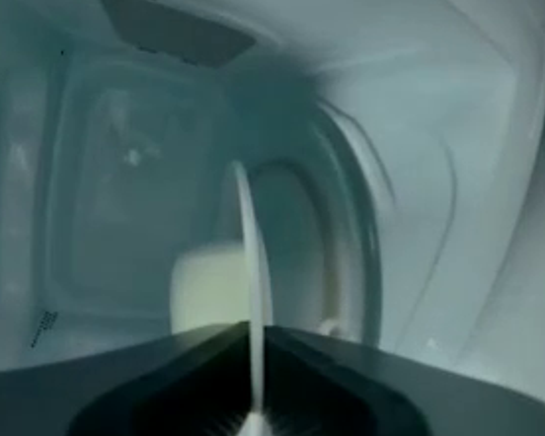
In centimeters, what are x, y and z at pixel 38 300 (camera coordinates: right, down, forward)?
(-23.5, 9.1, 25.5)

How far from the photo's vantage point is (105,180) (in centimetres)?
25.3

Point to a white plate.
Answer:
(253, 265)

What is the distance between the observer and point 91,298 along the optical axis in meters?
0.28

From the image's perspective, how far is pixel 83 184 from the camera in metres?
0.25

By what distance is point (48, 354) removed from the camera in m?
0.24

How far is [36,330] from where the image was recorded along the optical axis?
0.24 m

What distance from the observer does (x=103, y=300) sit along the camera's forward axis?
28.7cm

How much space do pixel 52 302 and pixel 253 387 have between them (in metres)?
0.28

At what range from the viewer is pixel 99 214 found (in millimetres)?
260

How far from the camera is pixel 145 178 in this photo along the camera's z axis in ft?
0.86

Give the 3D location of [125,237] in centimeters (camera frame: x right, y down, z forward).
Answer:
(-14.3, 2.2, 27.4)
